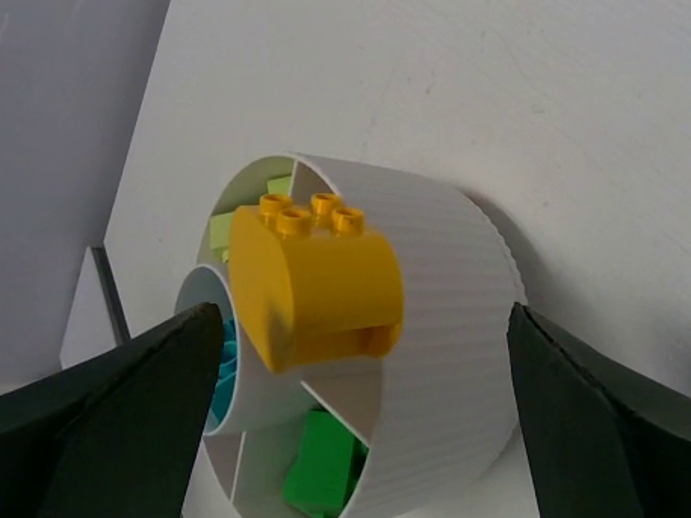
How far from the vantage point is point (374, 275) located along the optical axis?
16.2 centimetres

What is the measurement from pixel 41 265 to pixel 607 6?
0.783 meters

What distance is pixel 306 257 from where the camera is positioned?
15.7 centimetres

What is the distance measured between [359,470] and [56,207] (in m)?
0.671

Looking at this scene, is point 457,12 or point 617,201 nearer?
point 617,201

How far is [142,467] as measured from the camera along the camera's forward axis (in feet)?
0.344

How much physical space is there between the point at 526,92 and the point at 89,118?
591mm

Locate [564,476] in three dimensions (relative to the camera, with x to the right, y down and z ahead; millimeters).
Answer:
(38, 37, 99)

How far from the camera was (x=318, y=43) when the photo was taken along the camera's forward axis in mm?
381

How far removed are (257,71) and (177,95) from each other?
0.541 feet

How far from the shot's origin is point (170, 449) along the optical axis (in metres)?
0.117

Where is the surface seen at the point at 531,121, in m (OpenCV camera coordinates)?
(0.079, -0.058, 0.245)

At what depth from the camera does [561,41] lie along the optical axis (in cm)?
23.3

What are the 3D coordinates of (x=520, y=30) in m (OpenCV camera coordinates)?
(0.076, -0.099, 0.251)

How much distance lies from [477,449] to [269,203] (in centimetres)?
11.5

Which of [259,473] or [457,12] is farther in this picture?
[457,12]

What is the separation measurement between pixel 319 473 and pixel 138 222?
0.515 metres

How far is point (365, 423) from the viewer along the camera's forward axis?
185 millimetres

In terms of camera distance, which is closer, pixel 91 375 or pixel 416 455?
pixel 91 375

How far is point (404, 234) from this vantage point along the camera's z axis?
0.202 m

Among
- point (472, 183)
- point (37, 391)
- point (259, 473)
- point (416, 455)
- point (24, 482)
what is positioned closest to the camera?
point (24, 482)

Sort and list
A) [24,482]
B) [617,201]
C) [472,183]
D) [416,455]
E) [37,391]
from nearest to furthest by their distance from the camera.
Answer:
[24,482]
[37,391]
[416,455]
[617,201]
[472,183]

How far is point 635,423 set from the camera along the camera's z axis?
75 millimetres
